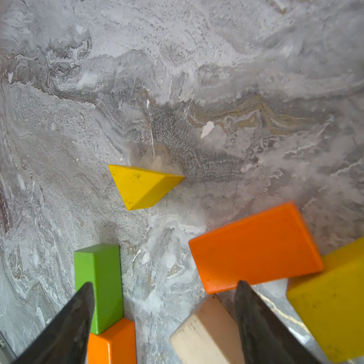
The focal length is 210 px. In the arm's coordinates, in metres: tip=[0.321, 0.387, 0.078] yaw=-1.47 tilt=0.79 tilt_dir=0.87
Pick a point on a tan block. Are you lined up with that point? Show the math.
Tan block: at (202, 333)
Going straight down, the gripper lands at: (198, 273)
Gap right in the picture ≈ 0.002 m
Gap up in the picture ≈ -0.032 m
Picture right, in the arm's axes = (cos(yaw), sin(yaw)) = (cos(-1.47), sin(-1.47)) = (0.101, -0.995)
Picture up, in the arm's axes = (-sin(yaw), cos(yaw)) = (0.995, 0.101)
Move = gap right × picture right + gap up × picture up = 0.002 × (0.101, -0.995) + (-0.032) × (0.995, 0.101) = (-0.032, -0.005) m
Goal = tip + move = (0.321, 0.387) + (-0.032, -0.005) = (0.289, 0.382) m
Length of the move = √((-0.032)² + (-0.005)²) = 0.032 m
Lined up (within 0.02 m)? 0.032 ≥ 0.02, so no
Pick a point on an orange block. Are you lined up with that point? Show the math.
Orange block: at (256, 246)
Going straight down, the gripper lands at: (198, 273)
Gap right in the picture ≈ 0.031 m
Gap up in the picture ≈ 0.019 m
Picture right, in the arm's axes = (cos(yaw), sin(yaw)) = (cos(-1.47), sin(-1.47)) = (0.101, -0.995)
Picture up, in the arm's axes = (-sin(yaw), cos(yaw)) = (0.995, 0.101)
Move = gap right × picture right + gap up × picture up = 0.031 × (0.101, -0.995) + 0.019 × (0.995, 0.101) = (0.022, -0.029) m
Goal = tip + move = (0.321, 0.387) + (0.022, -0.029) = (0.343, 0.358) m
Length of the move = √(0.022² + (-0.029)²) = 0.036 m
Lined up (within 0.02 m)? 0.036 ≥ 0.02, so no
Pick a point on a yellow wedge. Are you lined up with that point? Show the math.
Yellow wedge: at (143, 185)
Going straight down, the gripper lands at: (198, 273)
Gap right in the picture ≈ -0.041 m
Gap up in the picture ≈ 0.047 m
Picture right, in the arm's axes = (cos(yaw), sin(yaw)) = (cos(-1.47), sin(-1.47)) = (0.101, -0.995)
Picture up, in the arm's axes = (-sin(yaw), cos(yaw)) = (0.995, 0.101)
Move = gap right × picture right + gap up × picture up = -0.041 × (0.101, -0.995) + 0.047 × (0.995, 0.101) = (0.043, 0.046) m
Goal = tip + move = (0.321, 0.387) + (0.043, 0.046) = (0.364, 0.433) m
Length of the move = √(0.043² + 0.046²) = 0.063 m
Lined up (within 0.02 m)? 0.063 ≥ 0.02, so no
